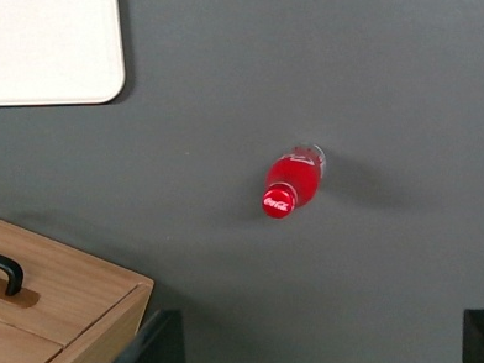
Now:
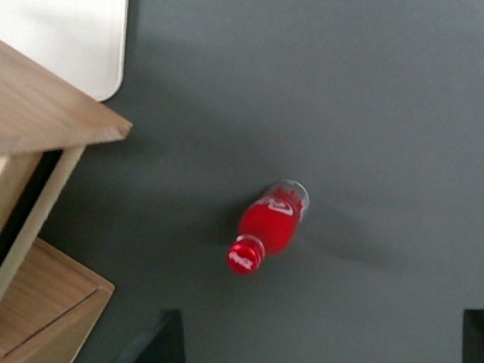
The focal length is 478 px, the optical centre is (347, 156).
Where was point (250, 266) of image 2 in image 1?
[285, 207]
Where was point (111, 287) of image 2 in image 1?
[150, 281]
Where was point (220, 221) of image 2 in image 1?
[244, 195]
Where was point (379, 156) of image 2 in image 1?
[385, 101]
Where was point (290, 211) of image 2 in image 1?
[312, 162]
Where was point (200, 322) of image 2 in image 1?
[243, 298]
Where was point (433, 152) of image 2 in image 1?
[436, 87]
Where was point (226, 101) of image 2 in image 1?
[229, 77]
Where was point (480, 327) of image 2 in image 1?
on the gripper
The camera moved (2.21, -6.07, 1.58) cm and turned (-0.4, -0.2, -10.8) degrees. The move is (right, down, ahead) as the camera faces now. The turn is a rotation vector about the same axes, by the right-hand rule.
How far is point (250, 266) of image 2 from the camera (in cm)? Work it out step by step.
Match in image 1: (285, 207)
Lens distortion: small
With the camera's turn undone = (285, 207) rotated by (0.4, 0.2, 10.8) degrees = (279, 191)
Disparity in y = 191 - 266 = -75 px
Pixels from centre = 191 - 156 = 35 px
Depth = (focal length * move down - pixels from centre * move ahead) / disparity = (478 * (-6.07) - 35 * 1.58) / (-75) = (-2901.46 - 55.3) / (-75) = -2956.76 / (-75) = 39.4 cm
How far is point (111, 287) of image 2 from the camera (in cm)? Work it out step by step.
Match in image 1: (150, 281)
Lens distortion: small
With the camera's turn undone = (150, 281) rotated by (0.4, 0.2, 10.8) degrees = (133, 238)
Disparity in y = 238 - 287 = -49 px
Pixels from centre = 238 - 156 = 82 px
Depth = (focal length * move down - pixels from centre * move ahead) / disparity = (478 * (-6.07) - 82 * 1.58) / (-49) = (-2901.46 - 129.56) / (-49) = -3031.02 / (-49) = 61.9 cm
